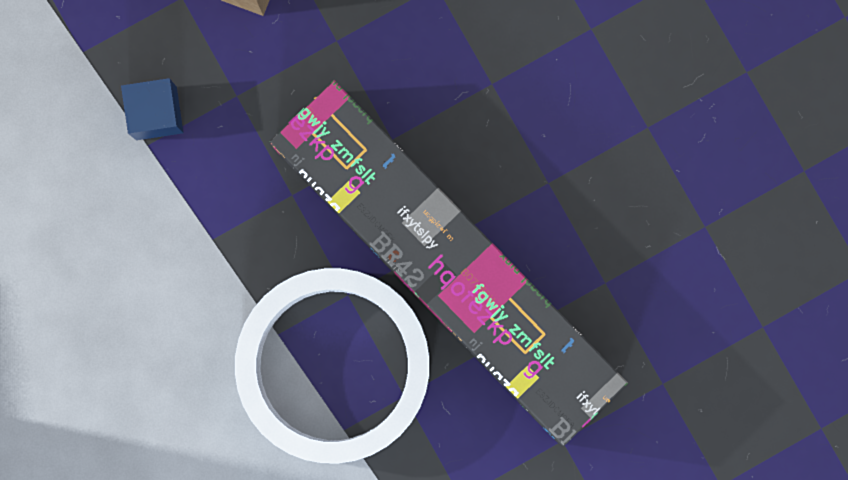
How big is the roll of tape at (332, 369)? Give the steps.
Physical span ≈ 9.6 cm
Endpoints: (332, 269), (332, 462)
Span in pixels = 462 - 269 = 193 px
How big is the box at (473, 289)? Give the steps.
Physical span ≈ 20.8 cm
Endpoints: (301, 111), (594, 414)
Span in pixels = sqrt((594 - 301)^2 + (414 - 111)^2) = 421 px
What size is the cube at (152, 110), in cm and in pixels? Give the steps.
Physical span ≈ 2.8 cm
Endpoints: (148, 81), (156, 136)
Span in pixels = sqrt((156 - 148)^2 + (136 - 81)^2) = 56 px
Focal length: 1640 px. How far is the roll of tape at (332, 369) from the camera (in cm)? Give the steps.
Depth = focal length * physical span / span in pixels = 1640 * 9.6 / 193 = 81.6 cm
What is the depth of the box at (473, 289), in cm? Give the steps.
Depth = focal length * physical span / span in pixels = 1640 * 20.8 / 421 = 81.0 cm
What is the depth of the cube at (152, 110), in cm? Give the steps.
Depth = focal length * physical span / span in pixels = 1640 * 2.8 / 56 = 82.0 cm
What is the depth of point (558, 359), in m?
0.805
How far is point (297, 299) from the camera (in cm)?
83.0
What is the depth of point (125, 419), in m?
0.840
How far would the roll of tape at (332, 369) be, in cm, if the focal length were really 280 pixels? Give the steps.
Depth = focal length * physical span / span in pixels = 280 * 9.6 / 193 = 13.9 cm
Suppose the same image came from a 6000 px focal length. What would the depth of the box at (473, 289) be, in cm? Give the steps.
Depth = focal length * physical span / span in pixels = 6000 * 20.8 / 421 = 296.4 cm
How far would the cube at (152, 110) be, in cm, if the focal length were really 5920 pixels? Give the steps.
Depth = focal length * physical span / span in pixels = 5920 * 2.8 / 56 = 296.0 cm
